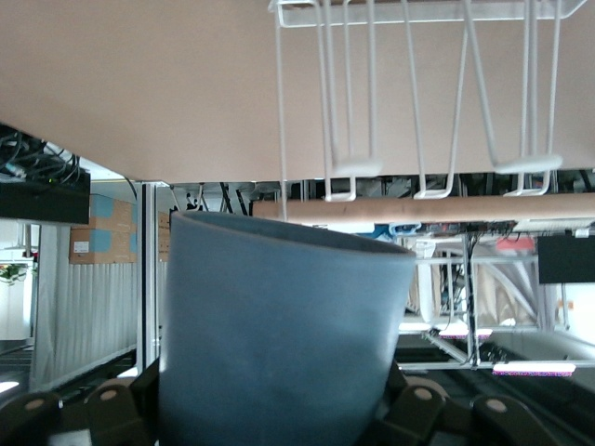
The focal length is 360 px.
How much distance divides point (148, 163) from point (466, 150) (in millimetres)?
626

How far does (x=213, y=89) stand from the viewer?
42.0 centimetres

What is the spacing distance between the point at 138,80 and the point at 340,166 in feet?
1.122

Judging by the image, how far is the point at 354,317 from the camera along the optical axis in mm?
85

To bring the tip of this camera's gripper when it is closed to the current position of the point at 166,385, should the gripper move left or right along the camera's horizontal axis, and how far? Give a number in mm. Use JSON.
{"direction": "left", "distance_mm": 26}

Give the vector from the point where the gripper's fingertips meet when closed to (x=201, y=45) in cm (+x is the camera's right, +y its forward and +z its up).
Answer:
(-8.2, 16.8, 23.1)

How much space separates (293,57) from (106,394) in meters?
0.334

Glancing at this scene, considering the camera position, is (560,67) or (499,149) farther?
(499,149)

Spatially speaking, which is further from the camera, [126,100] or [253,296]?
[126,100]

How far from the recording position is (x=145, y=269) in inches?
36.52

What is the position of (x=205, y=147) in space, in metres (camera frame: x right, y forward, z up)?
(-0.167, 0.635, 0.141)

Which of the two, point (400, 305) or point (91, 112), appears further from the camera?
point (91, 112)

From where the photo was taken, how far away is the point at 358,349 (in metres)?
0.088

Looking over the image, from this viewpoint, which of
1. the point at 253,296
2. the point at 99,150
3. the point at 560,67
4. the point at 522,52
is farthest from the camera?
the point at 99,150

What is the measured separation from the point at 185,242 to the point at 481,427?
0.093 metres

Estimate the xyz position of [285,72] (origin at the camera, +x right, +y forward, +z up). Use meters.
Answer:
(-0.016, 0.385, 0.165)

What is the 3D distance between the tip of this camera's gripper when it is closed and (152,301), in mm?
841

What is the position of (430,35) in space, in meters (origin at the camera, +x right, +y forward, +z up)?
(0.119, 0.325, 0.174)

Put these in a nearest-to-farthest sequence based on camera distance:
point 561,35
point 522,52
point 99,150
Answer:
point 561,35 < point 522,52 < point 99,150

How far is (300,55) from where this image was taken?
13.88 inches

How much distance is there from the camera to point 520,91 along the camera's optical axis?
0.440m

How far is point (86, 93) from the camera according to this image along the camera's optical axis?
42.2 centimetres

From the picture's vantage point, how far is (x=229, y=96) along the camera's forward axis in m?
0.438

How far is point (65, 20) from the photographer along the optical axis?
29.4 centimetres

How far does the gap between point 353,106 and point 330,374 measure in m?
0.441

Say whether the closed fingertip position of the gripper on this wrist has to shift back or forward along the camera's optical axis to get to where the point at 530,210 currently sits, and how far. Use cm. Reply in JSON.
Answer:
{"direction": "forward", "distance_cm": 3.5}

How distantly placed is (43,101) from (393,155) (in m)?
0.567
